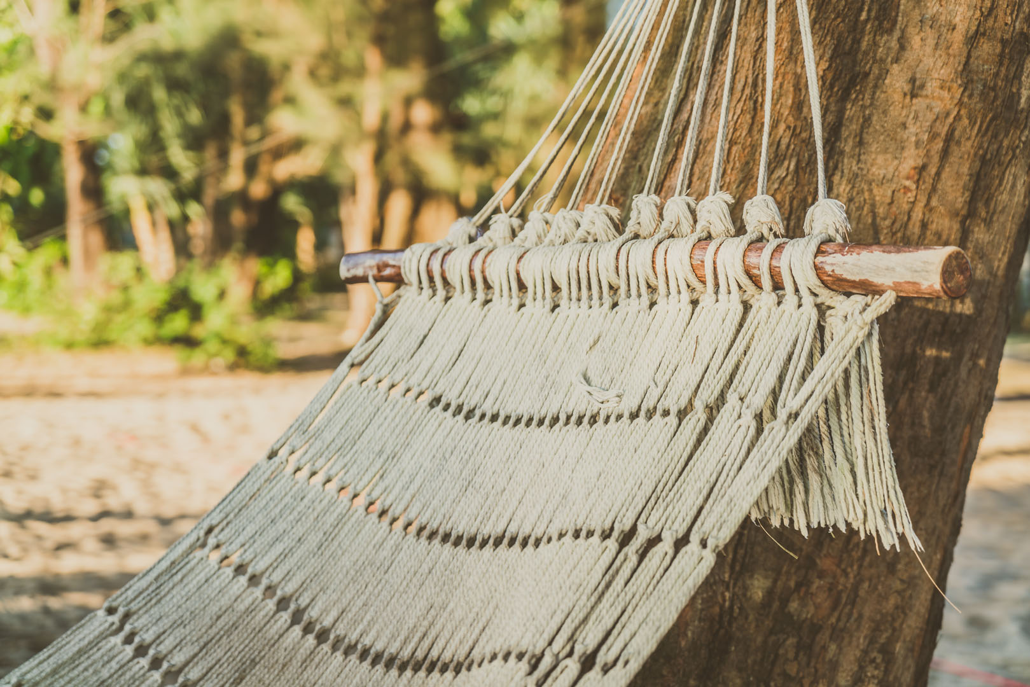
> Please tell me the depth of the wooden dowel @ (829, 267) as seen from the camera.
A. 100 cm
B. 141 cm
B
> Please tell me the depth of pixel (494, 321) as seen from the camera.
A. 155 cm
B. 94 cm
A
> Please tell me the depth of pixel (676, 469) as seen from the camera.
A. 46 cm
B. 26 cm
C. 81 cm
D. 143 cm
D
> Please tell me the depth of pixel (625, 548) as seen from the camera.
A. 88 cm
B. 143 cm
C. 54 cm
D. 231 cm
B
